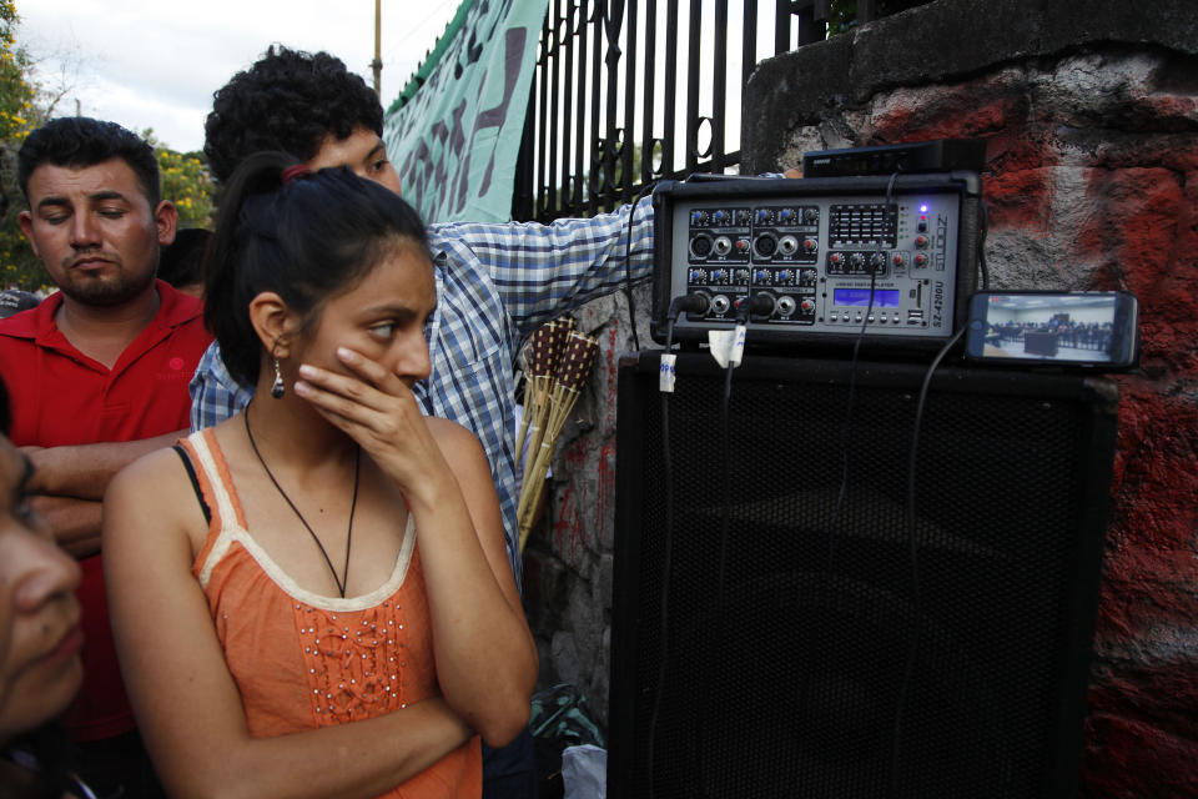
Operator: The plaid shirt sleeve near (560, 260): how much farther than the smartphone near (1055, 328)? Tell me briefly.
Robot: Close to 587 mm.
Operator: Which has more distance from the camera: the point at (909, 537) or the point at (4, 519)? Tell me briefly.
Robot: Probably the point at (909, 537).
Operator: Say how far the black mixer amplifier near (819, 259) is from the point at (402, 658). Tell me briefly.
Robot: roughly 676 mm
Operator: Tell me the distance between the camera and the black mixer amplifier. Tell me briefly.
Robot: 1200 mm, roughly.
